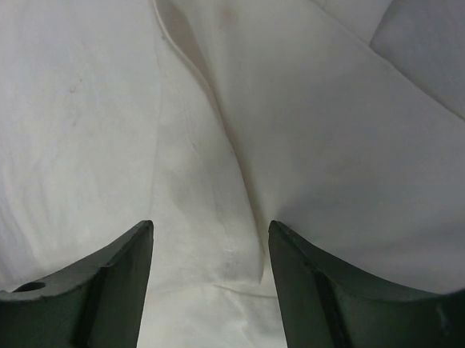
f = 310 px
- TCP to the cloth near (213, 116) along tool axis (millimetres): 48
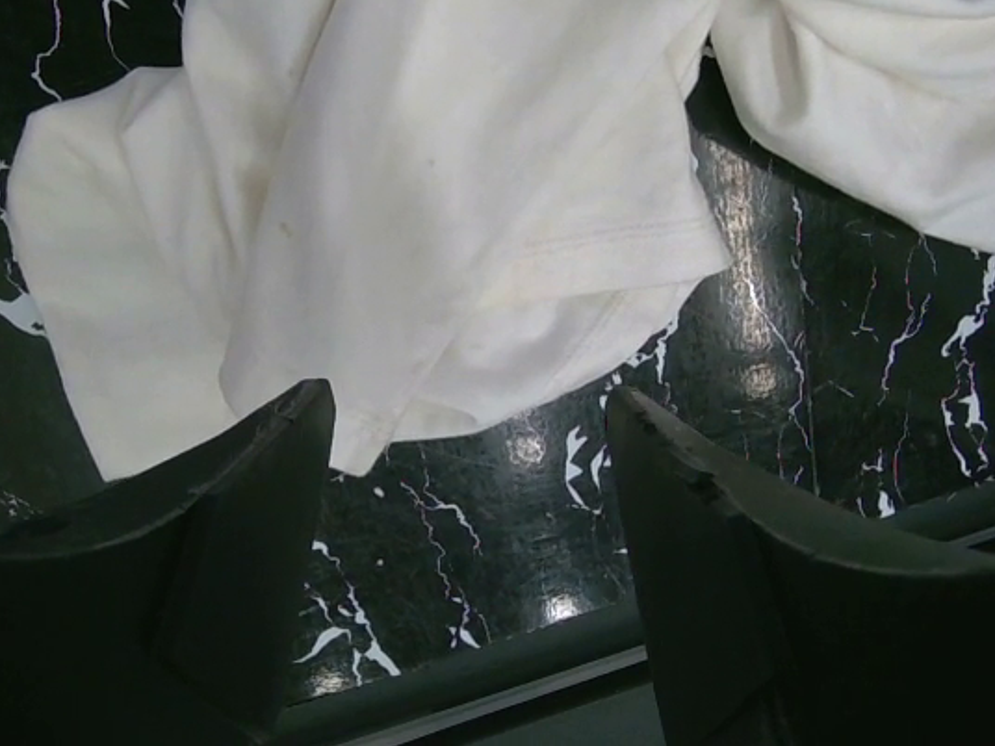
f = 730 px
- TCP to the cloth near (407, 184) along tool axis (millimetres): 92
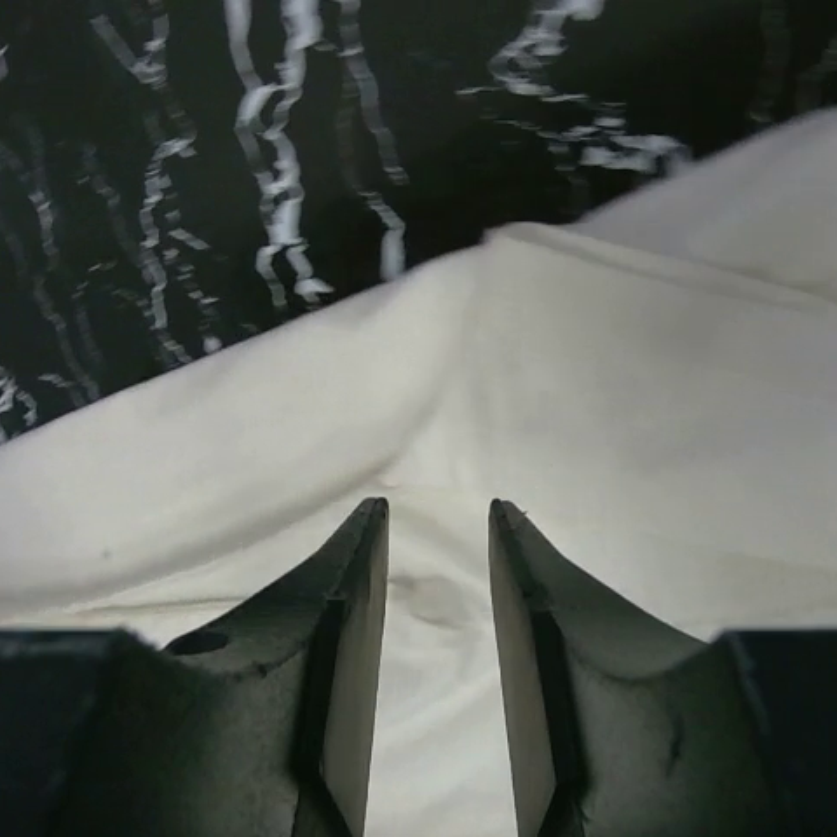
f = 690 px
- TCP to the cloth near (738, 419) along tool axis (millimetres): 54
